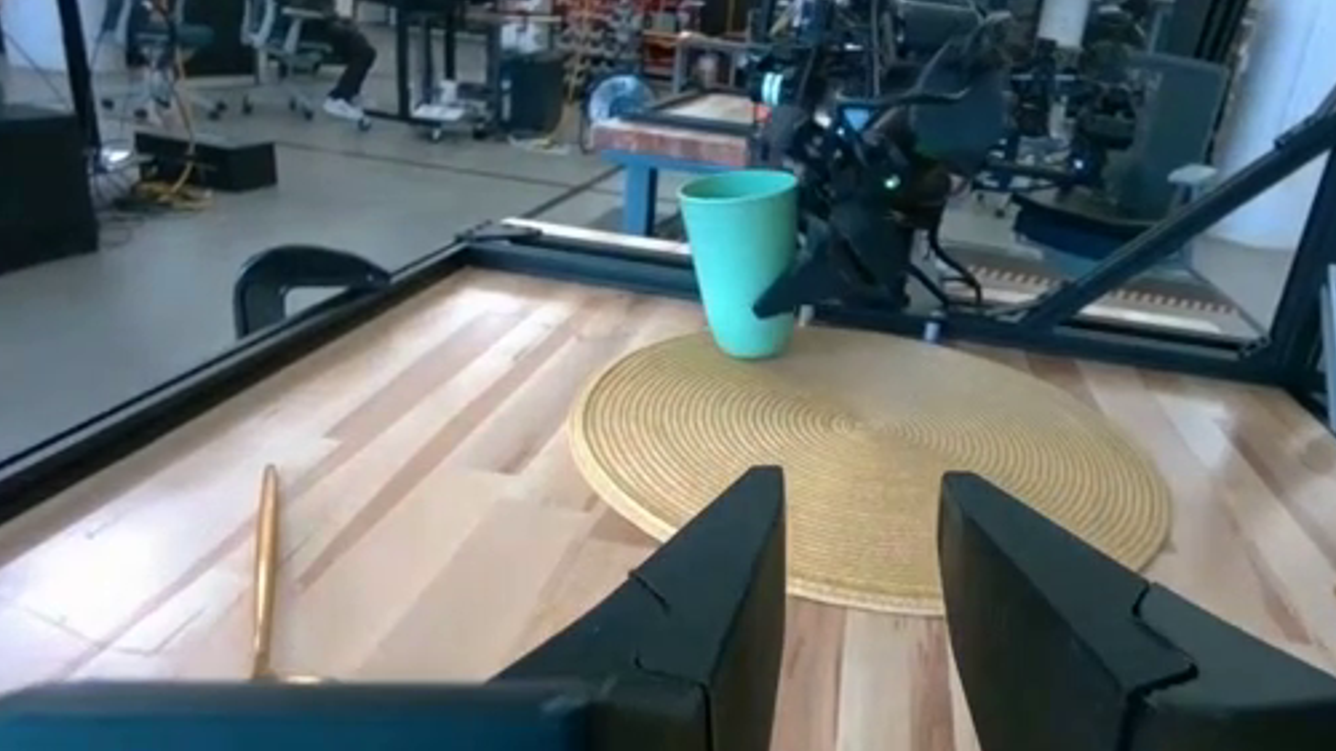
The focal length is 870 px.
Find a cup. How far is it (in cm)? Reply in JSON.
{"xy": [749, 241], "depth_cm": 62.6}
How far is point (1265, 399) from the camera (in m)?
0.77
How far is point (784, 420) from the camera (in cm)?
60.4
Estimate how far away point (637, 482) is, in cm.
50.2
